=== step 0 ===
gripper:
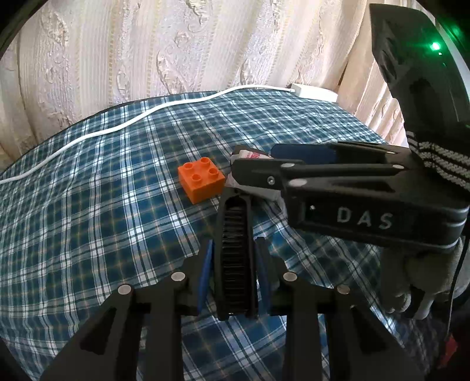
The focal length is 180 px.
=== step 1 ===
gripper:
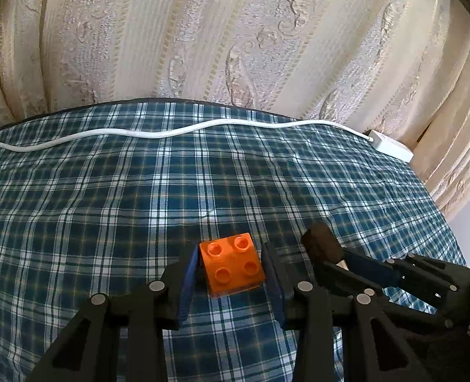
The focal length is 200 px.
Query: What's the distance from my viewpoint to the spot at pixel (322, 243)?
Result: 13.6 cm
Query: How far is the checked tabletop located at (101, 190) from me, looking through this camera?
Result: 14.2 cm
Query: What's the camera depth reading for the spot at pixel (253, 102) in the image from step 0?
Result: 31.9 cm
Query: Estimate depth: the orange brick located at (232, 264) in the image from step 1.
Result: 10.6 cm
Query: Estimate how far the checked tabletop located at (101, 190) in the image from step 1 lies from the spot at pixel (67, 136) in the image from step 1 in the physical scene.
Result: 11.3 cm
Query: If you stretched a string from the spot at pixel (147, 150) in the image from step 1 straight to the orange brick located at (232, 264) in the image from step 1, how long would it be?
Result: 14.3 cm
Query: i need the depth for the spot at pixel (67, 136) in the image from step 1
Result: 17.1 cm
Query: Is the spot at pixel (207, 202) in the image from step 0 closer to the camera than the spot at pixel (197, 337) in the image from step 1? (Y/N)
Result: N
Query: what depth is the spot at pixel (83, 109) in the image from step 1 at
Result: 20.7 cm
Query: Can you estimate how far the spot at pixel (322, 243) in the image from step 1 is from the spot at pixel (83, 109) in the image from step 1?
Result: 32.9 cm
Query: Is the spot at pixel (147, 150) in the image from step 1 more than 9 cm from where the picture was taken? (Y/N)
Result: Y
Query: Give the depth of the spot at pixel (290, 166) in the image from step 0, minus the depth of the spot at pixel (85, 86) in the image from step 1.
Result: -10.8 cm
